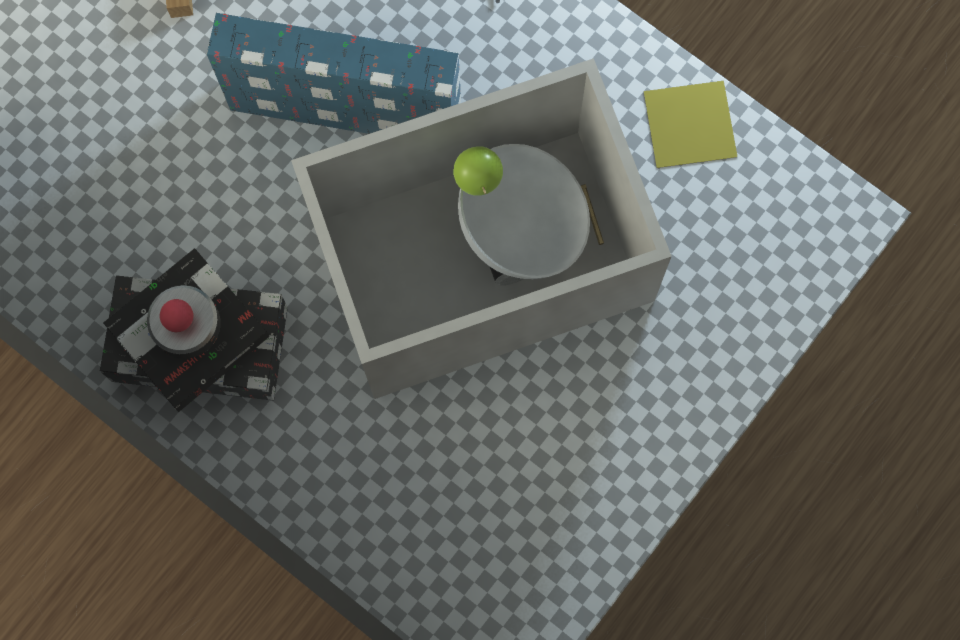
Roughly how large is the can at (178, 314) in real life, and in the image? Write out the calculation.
Actual span ~ 8.8 cm
Opposite edges: (164, 292), (204, 352)
Apparent span = sqrt((204 - 164)**2 + (352 - 292)**2) = 72 px
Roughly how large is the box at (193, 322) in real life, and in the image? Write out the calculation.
Actual span ~ 14.4 cm
Opposite edges: (140, 367), (231, 291)
Apparent span = sqrt((231 - 140)**2 + (367 - 291)**2) = 119 px
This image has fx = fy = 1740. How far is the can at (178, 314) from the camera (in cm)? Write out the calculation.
Distance = focal length * actual span / apparent span = 1740 * 8.8 / 72 = 212.7 cm
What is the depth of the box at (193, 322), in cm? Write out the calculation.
Distance = focal length * actual span / apparent span = 1740 * 14.4 / 119 = 210.6 cm
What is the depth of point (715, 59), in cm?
297.1
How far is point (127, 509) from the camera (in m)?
2.80
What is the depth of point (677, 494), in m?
2.17
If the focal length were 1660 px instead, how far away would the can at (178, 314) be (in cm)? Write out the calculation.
Distance = focal length * actual span / apparent span = 1660 * 8.8 / 72 = 202.9 cm
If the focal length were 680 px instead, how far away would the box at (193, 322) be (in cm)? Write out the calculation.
Distance = focal length * actual span / apparent span = 680 * 14.4 / 119 = 82.3 cm
